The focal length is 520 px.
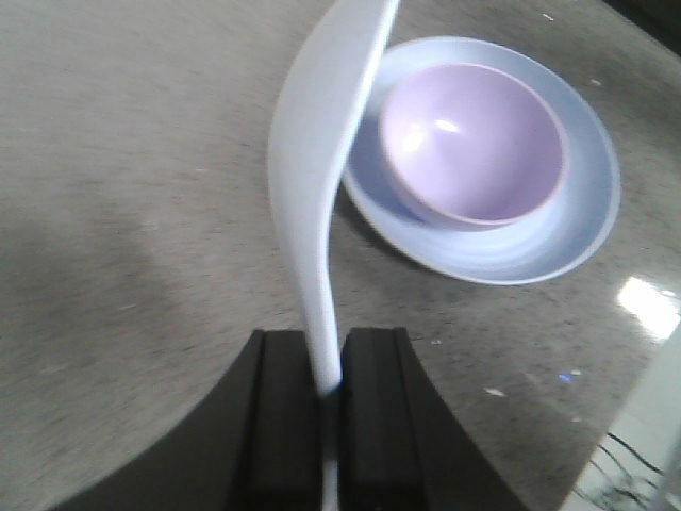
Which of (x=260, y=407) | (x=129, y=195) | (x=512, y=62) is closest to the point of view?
(x=260, y=407)

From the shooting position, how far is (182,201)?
15.13 inches

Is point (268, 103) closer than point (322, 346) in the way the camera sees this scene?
No

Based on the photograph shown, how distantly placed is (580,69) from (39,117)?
0.477 metres

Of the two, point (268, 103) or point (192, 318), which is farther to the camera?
point (268, 103)

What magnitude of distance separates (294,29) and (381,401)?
0.444 meters

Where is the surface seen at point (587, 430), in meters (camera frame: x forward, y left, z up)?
(0.359, -0.176, -0.131)

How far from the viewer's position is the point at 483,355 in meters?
0.369

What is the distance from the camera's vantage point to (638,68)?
52.4 centimetres

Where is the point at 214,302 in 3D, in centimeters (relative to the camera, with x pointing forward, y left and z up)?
(35.5, 7.6, -4.5)

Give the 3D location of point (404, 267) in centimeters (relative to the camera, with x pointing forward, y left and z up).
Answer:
(38.6, -5.7, -2.4)

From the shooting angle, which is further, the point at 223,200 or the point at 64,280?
the point at 223,200

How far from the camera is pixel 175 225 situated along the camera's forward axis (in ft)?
1.233

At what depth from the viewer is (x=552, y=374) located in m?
0.371

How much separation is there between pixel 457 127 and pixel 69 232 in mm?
301

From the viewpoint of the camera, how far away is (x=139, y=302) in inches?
13.72

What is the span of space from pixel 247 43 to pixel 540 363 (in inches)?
13.73

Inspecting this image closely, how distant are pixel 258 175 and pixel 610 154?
0.280m

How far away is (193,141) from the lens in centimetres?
40.8

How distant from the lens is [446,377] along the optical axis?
0.357 m

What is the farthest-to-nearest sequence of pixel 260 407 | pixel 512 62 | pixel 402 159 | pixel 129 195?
pixel 512 62 → pixel 402 159 → pixel 129 195 → pixel 260 407

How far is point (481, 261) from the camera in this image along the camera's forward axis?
1.278 feet

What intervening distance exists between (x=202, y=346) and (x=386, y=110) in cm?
21.4
